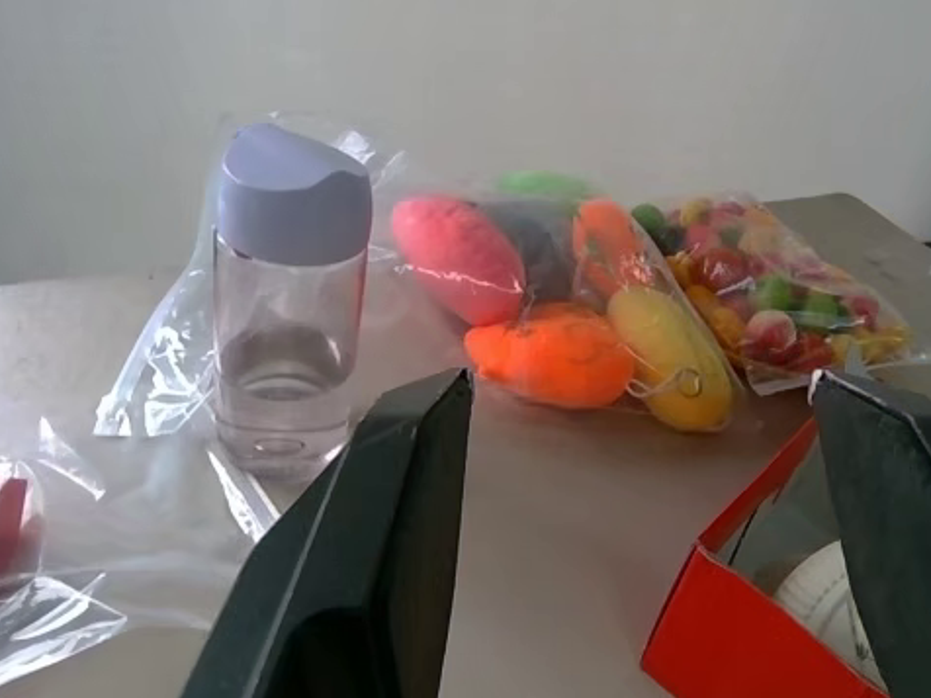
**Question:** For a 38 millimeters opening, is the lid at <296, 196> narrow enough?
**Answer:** No

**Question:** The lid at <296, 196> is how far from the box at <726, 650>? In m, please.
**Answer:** ~0.236 meters

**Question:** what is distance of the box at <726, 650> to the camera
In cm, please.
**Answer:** Looks like 28.3 centimeters.

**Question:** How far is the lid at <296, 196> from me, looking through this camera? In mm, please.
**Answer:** 294 millimeters.

